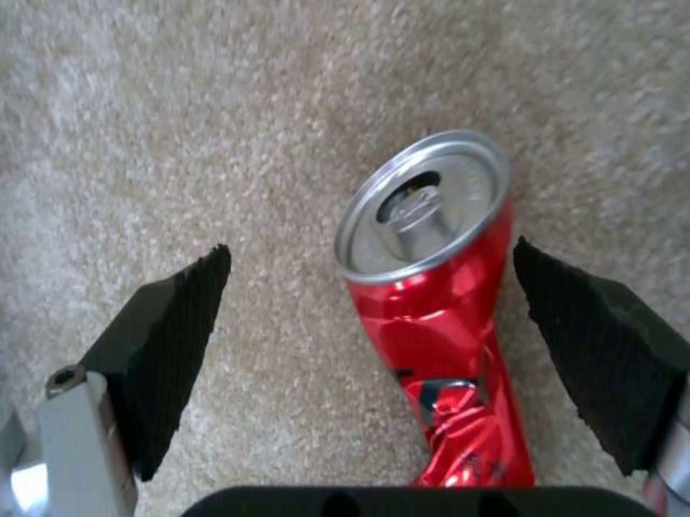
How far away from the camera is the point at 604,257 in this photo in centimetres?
12.9

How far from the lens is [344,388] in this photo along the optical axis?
0.167 m

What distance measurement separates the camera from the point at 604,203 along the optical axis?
125 mm

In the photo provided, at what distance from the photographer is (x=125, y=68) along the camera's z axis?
152mm

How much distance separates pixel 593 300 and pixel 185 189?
15.7 centimetres

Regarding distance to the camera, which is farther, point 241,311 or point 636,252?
point 241,311

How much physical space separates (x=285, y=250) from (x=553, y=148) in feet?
0.357

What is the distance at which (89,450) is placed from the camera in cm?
6.0

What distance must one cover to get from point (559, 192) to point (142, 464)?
14.1cm

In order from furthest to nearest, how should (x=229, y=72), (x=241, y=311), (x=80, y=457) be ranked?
(x=241, y=311), (x=229, y=72), (x=80, y=457)

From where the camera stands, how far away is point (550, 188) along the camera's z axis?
0.127 m

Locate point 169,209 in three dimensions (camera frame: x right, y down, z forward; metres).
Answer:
(-0.083, -0.018, 0.165)

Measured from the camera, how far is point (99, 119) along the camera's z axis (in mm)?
161

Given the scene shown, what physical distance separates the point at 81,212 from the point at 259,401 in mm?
115

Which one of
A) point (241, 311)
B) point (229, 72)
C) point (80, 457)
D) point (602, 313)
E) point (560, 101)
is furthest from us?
point (241, 311)

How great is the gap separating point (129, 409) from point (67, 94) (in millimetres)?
149

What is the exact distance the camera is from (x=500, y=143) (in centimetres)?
12.8

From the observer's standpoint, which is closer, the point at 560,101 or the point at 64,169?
the point at 560,101

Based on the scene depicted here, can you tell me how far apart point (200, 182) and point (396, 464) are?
136 millimetres

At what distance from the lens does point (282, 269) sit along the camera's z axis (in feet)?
0.522

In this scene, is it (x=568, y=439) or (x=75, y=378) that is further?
(x=568, y=439)

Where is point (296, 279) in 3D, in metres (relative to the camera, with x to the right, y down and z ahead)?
(-0.023, 0.007, 0.159)

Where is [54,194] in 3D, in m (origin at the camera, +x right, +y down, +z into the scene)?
(-0.149, -0.025, 0.177)
